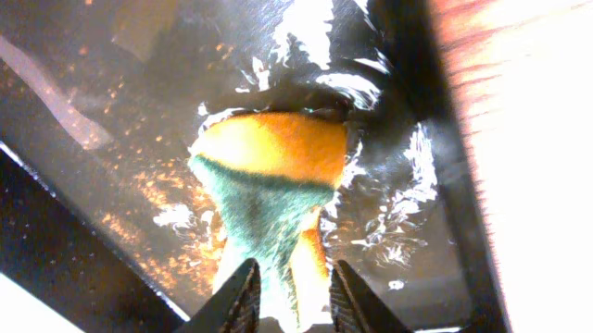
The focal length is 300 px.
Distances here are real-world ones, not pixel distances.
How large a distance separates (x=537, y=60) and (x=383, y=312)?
82mm

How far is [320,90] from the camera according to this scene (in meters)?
0.099

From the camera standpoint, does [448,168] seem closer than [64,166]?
Yes

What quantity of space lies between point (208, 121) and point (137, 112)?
0.030 m

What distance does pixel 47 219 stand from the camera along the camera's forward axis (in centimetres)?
15.3

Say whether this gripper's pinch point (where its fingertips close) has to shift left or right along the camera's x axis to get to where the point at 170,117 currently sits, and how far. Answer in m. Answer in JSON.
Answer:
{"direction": "left", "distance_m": 0.049}

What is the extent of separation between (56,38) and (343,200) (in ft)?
0.402

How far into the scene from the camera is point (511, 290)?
0.137m

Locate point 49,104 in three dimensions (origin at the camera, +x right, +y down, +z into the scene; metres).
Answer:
(-0.102, -0.026, 0.124)

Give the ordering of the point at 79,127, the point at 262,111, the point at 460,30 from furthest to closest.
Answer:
the point at 79,127
the point at 262,111
the point at 460,30

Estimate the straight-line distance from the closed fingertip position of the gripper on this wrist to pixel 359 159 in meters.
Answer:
0.047

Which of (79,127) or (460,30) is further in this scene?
(79,127)

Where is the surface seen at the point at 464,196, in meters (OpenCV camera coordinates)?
(0.065, 0.012, 0.114)

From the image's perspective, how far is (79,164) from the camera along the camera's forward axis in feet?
0.463

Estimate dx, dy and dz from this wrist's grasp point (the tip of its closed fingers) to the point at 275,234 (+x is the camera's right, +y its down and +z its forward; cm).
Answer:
(-0.6, -1.1, 0.9)

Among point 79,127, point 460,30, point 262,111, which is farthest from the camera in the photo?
point 79,127

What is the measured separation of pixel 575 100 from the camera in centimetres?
8.9

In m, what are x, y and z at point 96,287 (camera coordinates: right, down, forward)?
(-0.110, 0.068, 0.167)

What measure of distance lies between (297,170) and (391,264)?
0.081m

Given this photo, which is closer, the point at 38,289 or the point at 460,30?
the point at 460,30

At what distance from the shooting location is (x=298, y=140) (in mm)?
92

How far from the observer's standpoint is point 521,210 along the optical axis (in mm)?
113

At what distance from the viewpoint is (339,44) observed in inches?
3.63

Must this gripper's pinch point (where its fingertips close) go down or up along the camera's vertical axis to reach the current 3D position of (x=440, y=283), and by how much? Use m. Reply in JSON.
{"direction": "down", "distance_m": 0.022}

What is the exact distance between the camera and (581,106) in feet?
0.294

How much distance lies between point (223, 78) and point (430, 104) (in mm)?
70

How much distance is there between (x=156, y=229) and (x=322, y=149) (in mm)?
112
